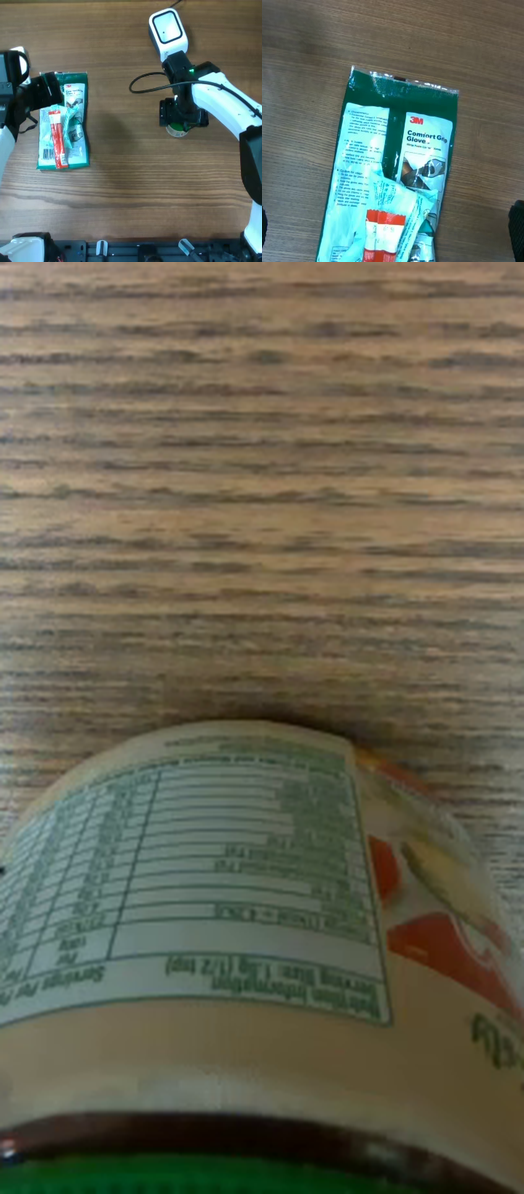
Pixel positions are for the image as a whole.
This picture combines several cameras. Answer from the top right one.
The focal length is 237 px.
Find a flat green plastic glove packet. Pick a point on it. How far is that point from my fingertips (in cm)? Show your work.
Where the fingertips would meet: at (389, 215), depth ≈ 9.5 cm
Flat green plastic glove packet: at (403, 145), depth ≈ 26.9 cm
Forward = object depth − fingertip depth = 26.9 − 9.5 = 17.4 cm
Right of the fingertips ≈ 1.4 cm
Down from the fingertips ≈ -1.8 cm
Distance = √(forward² + right² + down²) = √(17.4² + 1.4² + (-1.8)²) = 17.5 cm
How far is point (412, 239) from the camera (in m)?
0.224
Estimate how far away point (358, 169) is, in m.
0.259
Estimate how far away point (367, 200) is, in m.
0.252
